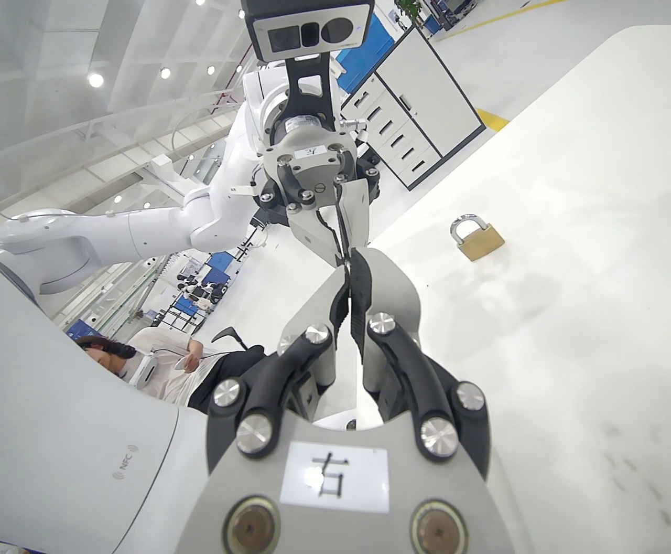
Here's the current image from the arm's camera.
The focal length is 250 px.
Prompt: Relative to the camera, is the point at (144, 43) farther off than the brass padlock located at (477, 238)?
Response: yes

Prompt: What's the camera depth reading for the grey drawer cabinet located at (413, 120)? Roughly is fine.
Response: 1.9 m

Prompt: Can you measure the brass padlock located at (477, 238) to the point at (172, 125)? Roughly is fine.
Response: 7.1 m

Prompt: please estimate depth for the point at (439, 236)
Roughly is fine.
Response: 0.4 m

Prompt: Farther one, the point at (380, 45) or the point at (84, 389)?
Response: the point at (380, 45)

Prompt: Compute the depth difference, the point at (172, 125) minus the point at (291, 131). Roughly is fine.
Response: 5.1 m

